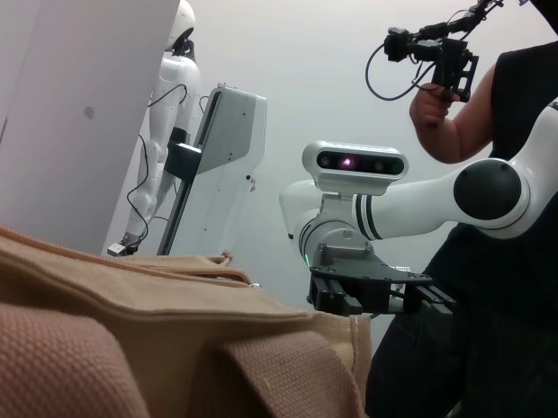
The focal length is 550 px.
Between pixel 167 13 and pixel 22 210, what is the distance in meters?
0.546

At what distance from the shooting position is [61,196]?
104.8 centimetres

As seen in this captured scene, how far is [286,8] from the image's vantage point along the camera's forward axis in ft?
10.484

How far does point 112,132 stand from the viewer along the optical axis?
45.33 inches

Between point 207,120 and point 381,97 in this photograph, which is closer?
point 207,120

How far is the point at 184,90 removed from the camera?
2.259 meters

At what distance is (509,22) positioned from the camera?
120.14 inches

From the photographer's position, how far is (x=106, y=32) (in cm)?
101.6

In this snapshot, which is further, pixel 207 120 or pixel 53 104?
pixel 207 120

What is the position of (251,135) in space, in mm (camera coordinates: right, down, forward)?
(-114, -308, 2278)

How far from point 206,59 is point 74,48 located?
2.353 m

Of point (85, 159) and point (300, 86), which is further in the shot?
point (300, 86)

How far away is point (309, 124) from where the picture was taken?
3148mm

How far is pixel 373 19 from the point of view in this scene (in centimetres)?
316.7

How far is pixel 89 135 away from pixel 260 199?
6.714 ft

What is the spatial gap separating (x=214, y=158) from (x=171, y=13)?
104.1 cm

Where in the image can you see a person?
[496, 262]

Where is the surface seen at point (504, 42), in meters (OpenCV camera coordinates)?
(1.230, -0.911, 3.038)
